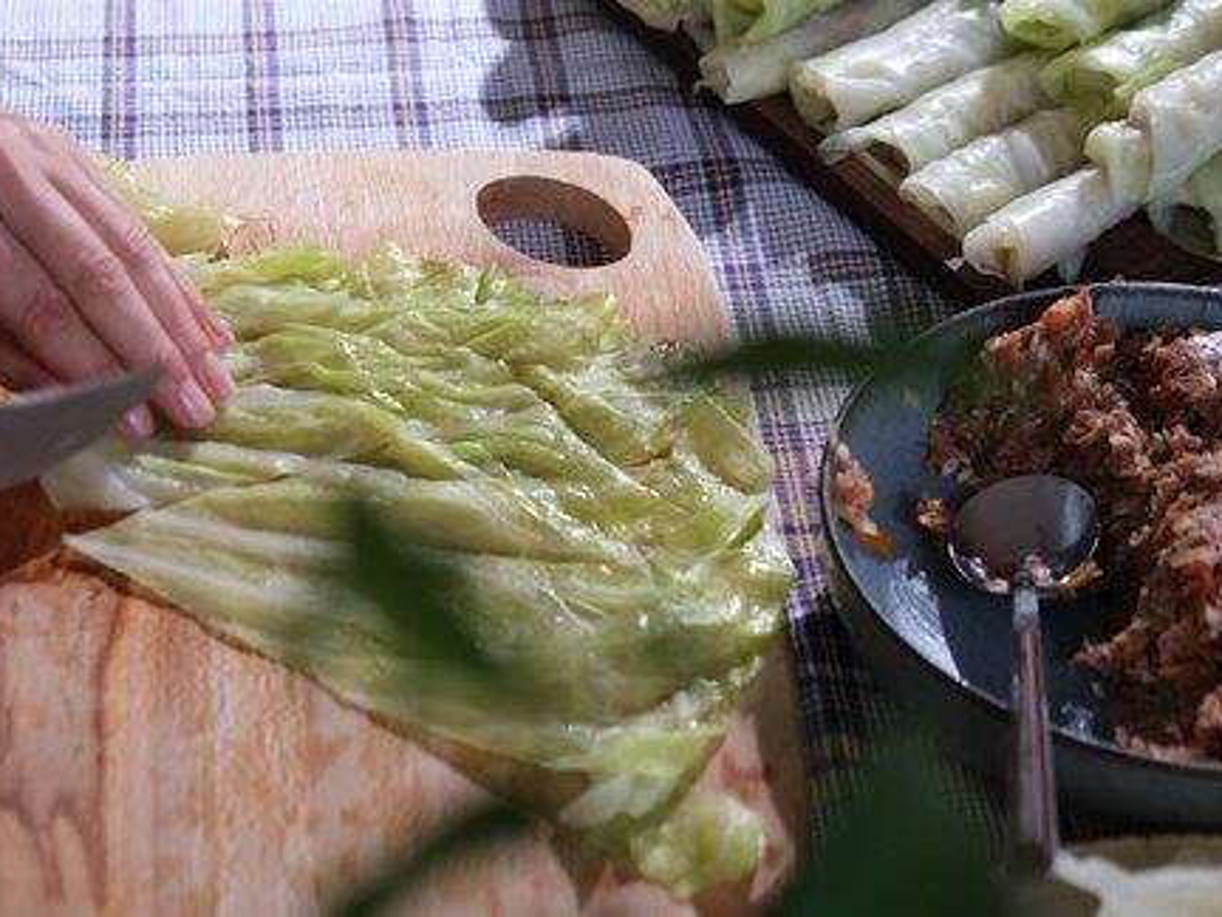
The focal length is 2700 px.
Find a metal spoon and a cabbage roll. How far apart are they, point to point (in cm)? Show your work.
Metal spoon: at (1031, 570), depth ≈ 81.3 cm
Cabbage roll: at (946, 117), depth ≈ 100.4 cm
Gap across the image ≈ 16.1 cm
Depth gap = 100.4 − 81.3 = 19.1 cm
Distance = √(gap across the image² + depth gap²) = √(16.1² + 19.1²) = 25.0 cm
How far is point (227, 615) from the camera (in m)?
0.80
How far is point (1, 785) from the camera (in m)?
0.76
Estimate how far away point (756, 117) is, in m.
1.04
